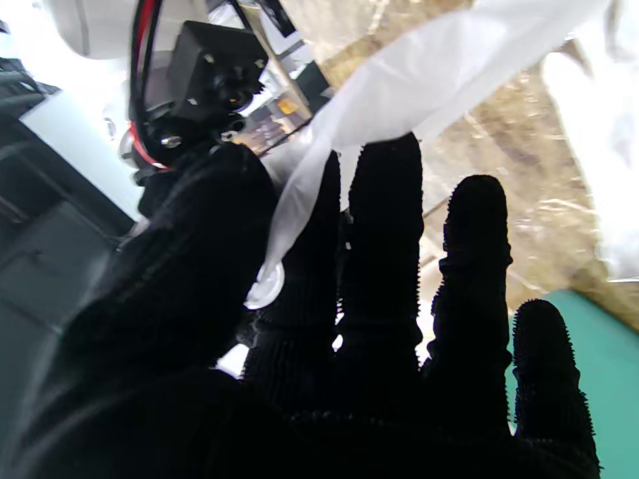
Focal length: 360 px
Compare the surface at (393, 191) with the surface at (603, 184): which one is closer to the camera? Format: JSON
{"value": "surface at (393, 191)"}

Compare the surface at (354, 126) with the surface at (174, 126): which one is closer to the camera? Format: JSON
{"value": "surface at (354, 126)"}

Compare the surface at (454, 150) with the surface at (489, 277): which one is closer to the camera? Format: JSON
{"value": "surface at (489, 277)"}

Let me know the depth of the surface at (605, 327). Measure in centimeters. Format: JSON
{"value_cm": 32.9}

how far away is the surface at (605, 327) from the surface at (603, 184)
Measure in centimeters. Format: JSON
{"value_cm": 17.4}

Estimate the real-world distance between the surface at (489, 277) and the surface at (393, 191). Measure in centimeters. Format: JSON
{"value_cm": 4.2}

I'm wondering how far the surface at (454, 150) is from the surface at (174, 126). Measure in centimeters. Format: JSON
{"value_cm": 33.0}

